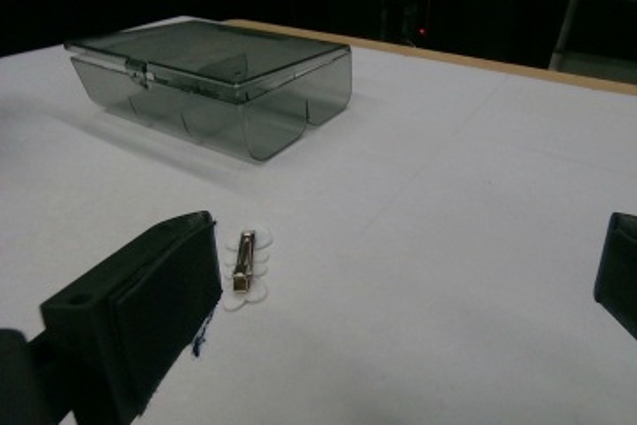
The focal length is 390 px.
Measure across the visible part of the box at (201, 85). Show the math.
Real size ≈ 21.2 cm
Edge pixels: (72, 63), (342, 111)
Apparent size = sqrt((342 - 72)^2 + (111 - 63)^2) = 274 px
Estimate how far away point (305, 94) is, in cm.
27.0
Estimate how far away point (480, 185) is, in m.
0.238
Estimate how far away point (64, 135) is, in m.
0.288
